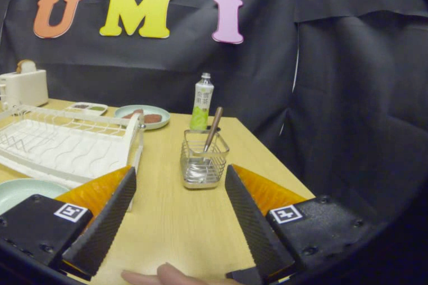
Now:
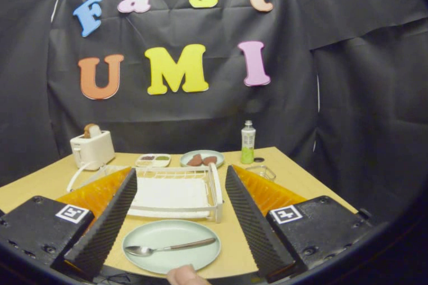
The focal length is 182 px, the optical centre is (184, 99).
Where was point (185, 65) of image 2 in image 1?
[147, 8]
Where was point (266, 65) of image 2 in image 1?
[241, 24]
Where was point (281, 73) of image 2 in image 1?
[257, 37]
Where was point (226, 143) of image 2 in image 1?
[179, 103]
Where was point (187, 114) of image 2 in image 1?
[138, 61]
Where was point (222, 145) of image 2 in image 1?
[173, 104]
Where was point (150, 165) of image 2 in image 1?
[79, 113]
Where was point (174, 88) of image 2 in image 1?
[130, 31]
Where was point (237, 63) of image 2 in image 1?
[208, 15]
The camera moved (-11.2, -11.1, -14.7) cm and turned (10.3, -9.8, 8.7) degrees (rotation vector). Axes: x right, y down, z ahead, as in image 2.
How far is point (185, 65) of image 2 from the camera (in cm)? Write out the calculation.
Match in image 1: (147, 8)
Lens distortion: too large to triangulate
Depth by eye ≈ 101.7 cm
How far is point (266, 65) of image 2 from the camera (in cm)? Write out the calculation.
Match in image 1: (241, 24)
Lens distortion: too large to triangulate
Depth by eye ≈ 98.6 cm
